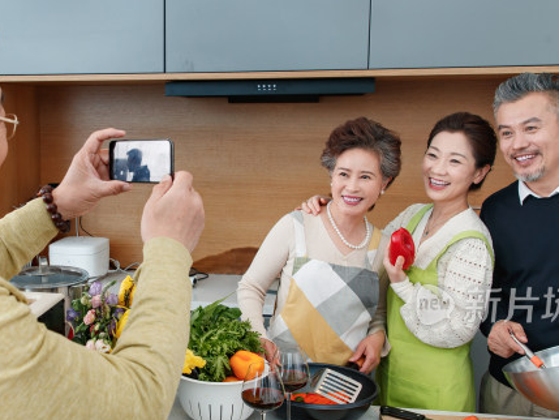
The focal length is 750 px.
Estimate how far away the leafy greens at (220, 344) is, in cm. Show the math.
Endpoints: (219, 301), (219, 382)
Physical size ≈ 16.4 cm
Apparent size = 382 − 301 = 81 px
Distance = focal length × physical size ÷ apparent size = 750 × 16.4 ÷ 81 = 151.9 cm
